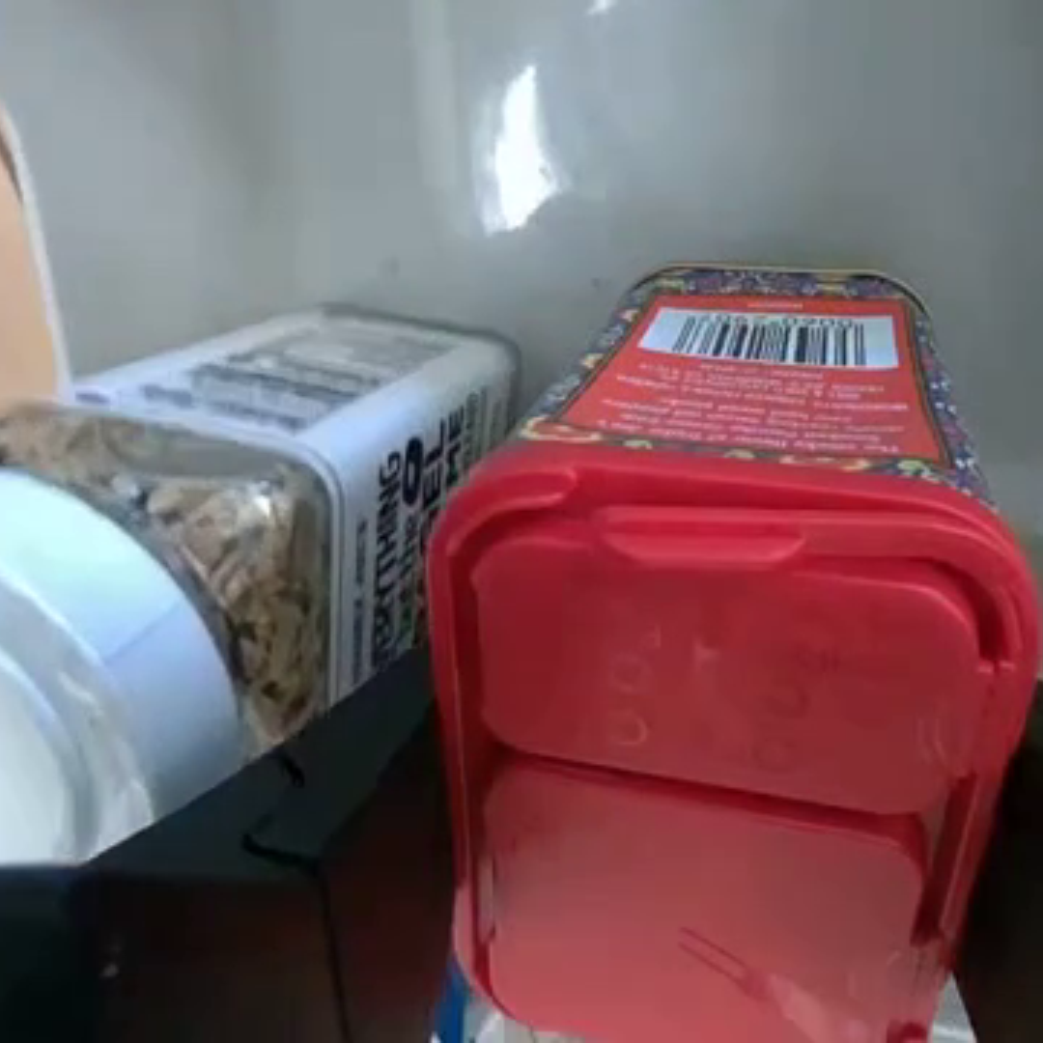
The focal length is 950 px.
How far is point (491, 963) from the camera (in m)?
0.088
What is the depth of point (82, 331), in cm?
19.2
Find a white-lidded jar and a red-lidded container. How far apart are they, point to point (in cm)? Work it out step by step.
White-lidded jar: pixel (24, 641), depth ≈ 7.5 cm
Red-lidded container: pixel (734, 598), depth ≈ 6.8 cm
Offset in the image plane ≈ 5.6 cm
Depth offset = 7.5 - 6.8 = 0.7 cm
Straight-line distance = √(offset in the image plane² + depth offset²) = √(5.6² + 0.7²) = 5.6 cm
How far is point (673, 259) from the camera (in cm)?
15.8
